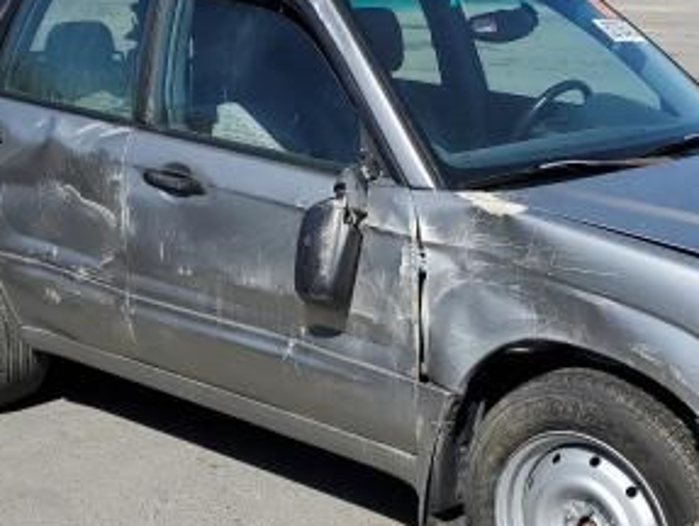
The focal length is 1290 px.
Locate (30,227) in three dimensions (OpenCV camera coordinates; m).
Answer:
(-1.13, -0.12, 4.76)

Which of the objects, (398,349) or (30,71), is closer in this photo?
(398,349)

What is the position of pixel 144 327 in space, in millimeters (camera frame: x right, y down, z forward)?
(-672, 215, 4373)

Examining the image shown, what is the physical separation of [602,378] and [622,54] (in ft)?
5.67

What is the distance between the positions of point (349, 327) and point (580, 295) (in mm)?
800

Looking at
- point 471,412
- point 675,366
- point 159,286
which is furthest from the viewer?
point 159,286

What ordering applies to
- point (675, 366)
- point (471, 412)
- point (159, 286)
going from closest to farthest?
point (675, 366), point (471, 412), point (159, 286)

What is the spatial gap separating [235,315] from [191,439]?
1.17 m

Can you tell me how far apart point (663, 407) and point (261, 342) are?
1.37 m

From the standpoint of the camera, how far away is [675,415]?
304 centimetres

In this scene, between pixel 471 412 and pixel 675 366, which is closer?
pixel 675 366

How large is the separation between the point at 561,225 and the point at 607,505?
0.71 meters

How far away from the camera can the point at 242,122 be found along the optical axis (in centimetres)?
405

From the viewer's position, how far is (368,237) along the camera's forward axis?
3.58 m

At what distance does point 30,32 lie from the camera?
4912 mm

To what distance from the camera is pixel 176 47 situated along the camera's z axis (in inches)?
169

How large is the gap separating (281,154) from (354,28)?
1.41 feet

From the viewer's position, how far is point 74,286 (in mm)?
4617

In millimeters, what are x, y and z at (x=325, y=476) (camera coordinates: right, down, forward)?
(-85, 764, 4653)

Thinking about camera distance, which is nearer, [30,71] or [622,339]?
[622,339]

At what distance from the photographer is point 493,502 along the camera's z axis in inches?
135

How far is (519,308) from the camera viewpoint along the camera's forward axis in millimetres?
3248

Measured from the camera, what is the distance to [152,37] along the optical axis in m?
4.34
